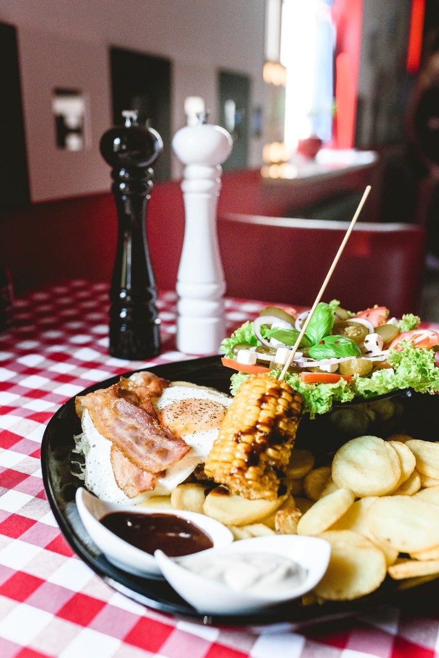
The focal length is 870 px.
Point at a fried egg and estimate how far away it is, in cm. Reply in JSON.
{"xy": [181, 421], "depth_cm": 56.7}
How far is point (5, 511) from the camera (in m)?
0.543
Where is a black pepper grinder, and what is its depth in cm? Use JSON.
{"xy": [132, 240], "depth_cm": 78.0}
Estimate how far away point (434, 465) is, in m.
0.539
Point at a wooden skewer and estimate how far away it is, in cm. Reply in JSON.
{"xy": [326, 282], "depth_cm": 54.8}
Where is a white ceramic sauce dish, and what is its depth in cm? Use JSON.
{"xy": [243, 599], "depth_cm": 42.2}
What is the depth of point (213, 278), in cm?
80.5
